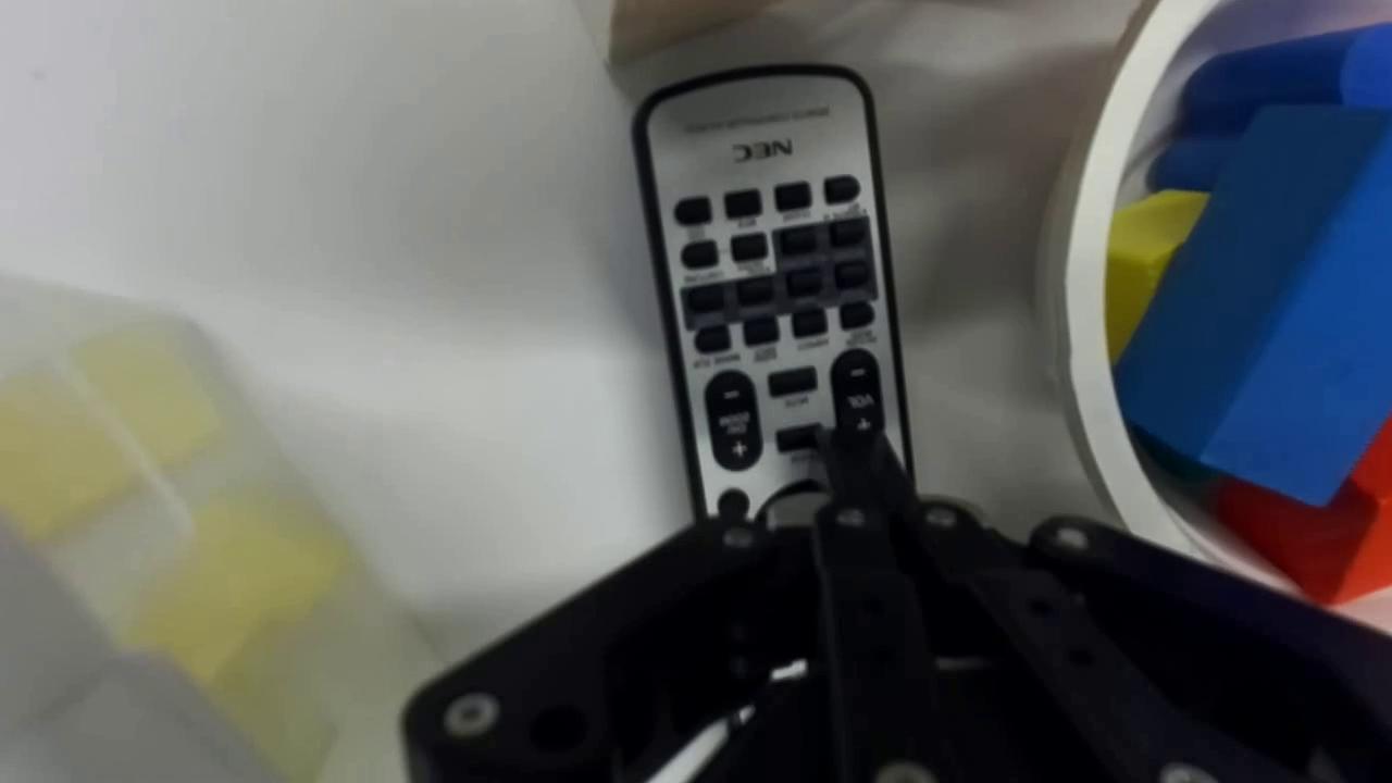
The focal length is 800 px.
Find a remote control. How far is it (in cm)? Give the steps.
Pixel: (756, 143)
Edges: (746, 70), (807, 485)
Size in the image = sqrt((807 - 746)^2 + (485 - 70)^2) = 419 px
Real size ≈ 9.4 cm
Distance from the camera = focal length * real size / size in the image = 800 * 9.4 / 419 = 17.9 cm
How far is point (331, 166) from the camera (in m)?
0.17
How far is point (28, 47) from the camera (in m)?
0.16
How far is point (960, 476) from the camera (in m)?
0.21
